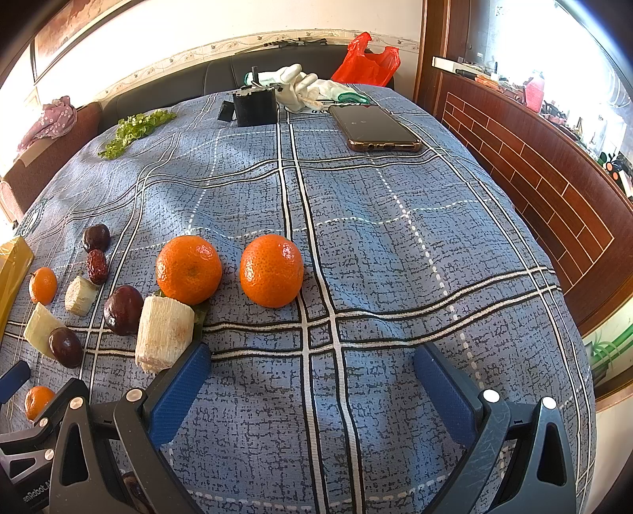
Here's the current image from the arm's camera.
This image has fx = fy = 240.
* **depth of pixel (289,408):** 3.5 inches
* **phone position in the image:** (376,129)
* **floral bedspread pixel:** no floral bedspread visible
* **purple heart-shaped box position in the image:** no purple heart-shaped box in view
